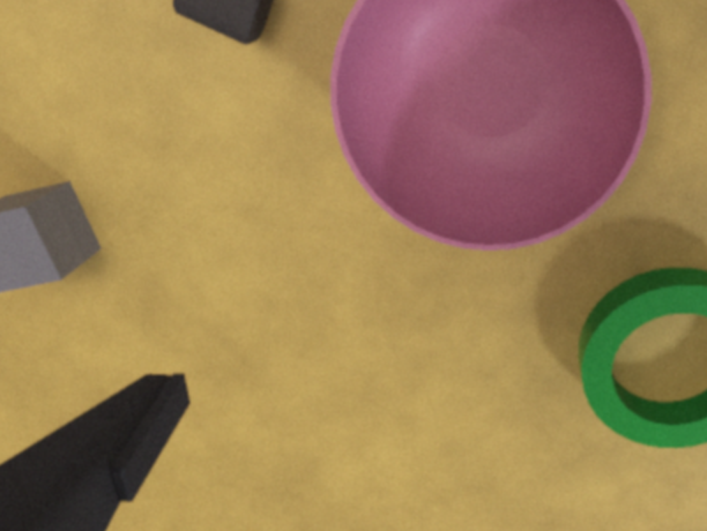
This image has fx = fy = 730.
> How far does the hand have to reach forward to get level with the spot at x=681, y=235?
10.9 inches
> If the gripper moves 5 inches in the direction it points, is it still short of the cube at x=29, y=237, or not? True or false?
true
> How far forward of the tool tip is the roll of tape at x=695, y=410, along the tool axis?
10.2 inches
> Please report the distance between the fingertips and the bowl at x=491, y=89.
11.0 inches
